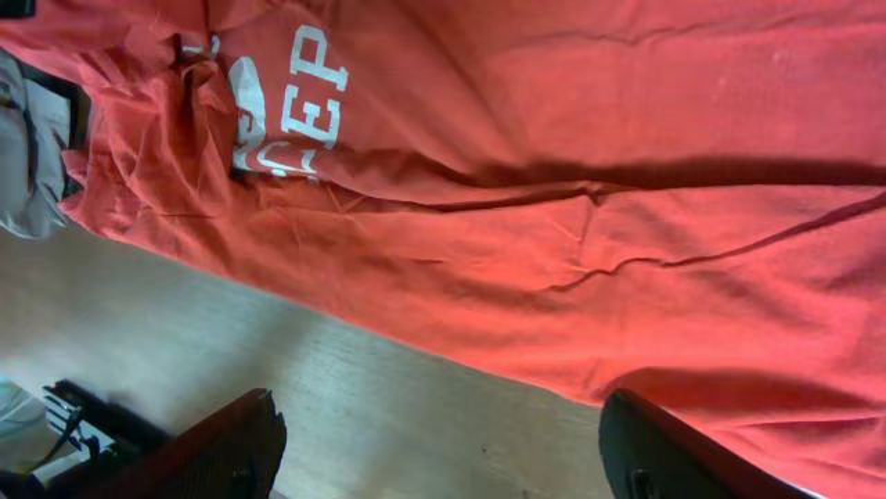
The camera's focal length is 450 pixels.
**Question:** Project the fingertip-to-T-shirt at (551,185) vector onto the approach axis: how long is it (cm)? No need to be exact. Say it as you would aloud.
**Answer:** Seventeen centimetres

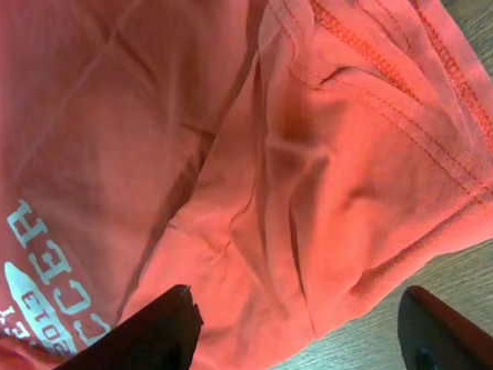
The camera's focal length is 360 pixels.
**Question:** Project the fingertip-to-T-shirt at (234,135) vector onto the approach axis: how long is it (cm)? No need to be exact. Say it as you would aloud.
**Answer:** Twelve centimetres

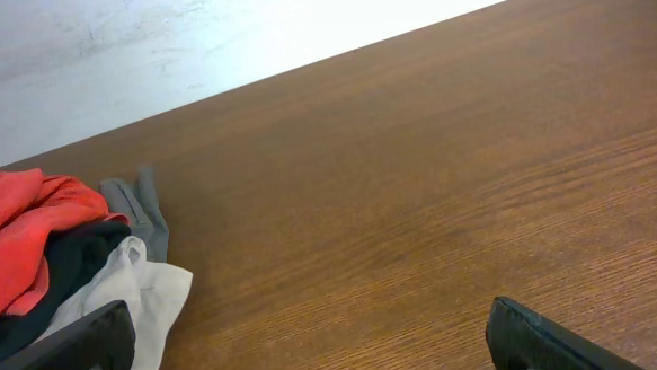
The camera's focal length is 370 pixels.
**Question:** Project the fingertip-to-white cloth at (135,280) vector onto the approach axis: how long is it (cm)? No need to be exact. Say it as you would aloud.
**Answer:** Thirteen centimetres

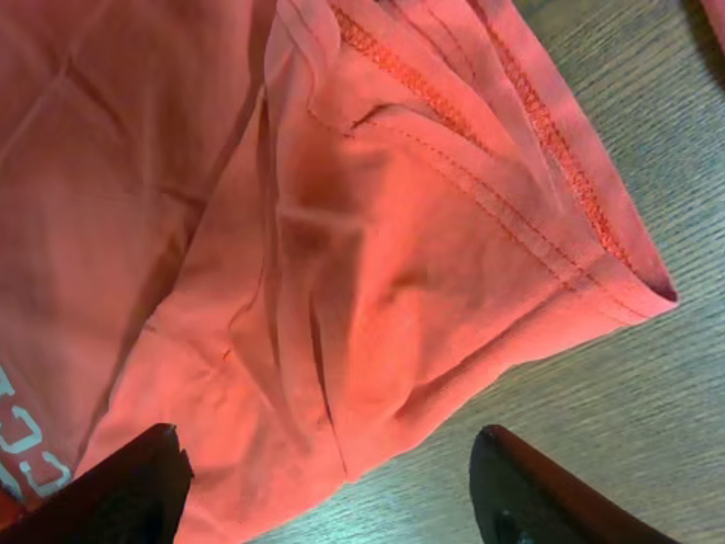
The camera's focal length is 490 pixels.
**Question:** Project the fingertip-to-T-shirt at (234,219) vector onto the approach axis: how long is it (cm)? No need to be exact. Say it as you would aloud.
**Answer:** Twelve centimetres

